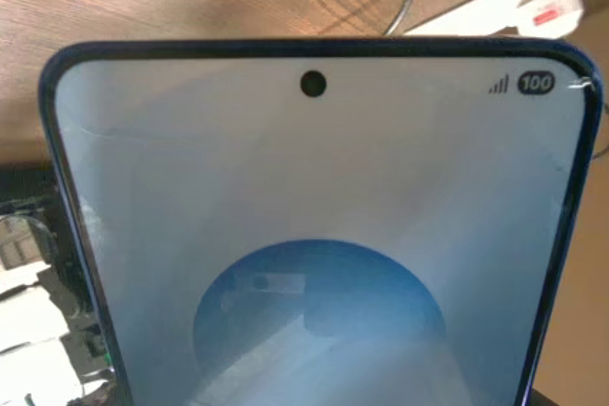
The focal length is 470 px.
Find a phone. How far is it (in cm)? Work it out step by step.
Location: (321, 187)
Edge pixels: (86, 269), (561, 269)
Size in the image = 561 - 86 = 475 px
Actual size: about 7.4 cm
Depth = focal length * actual size / size in the image = 470 * 7.4 / 475 = 7.3 cm
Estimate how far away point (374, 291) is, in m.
0.07
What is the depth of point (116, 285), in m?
0.07
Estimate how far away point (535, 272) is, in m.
0.07
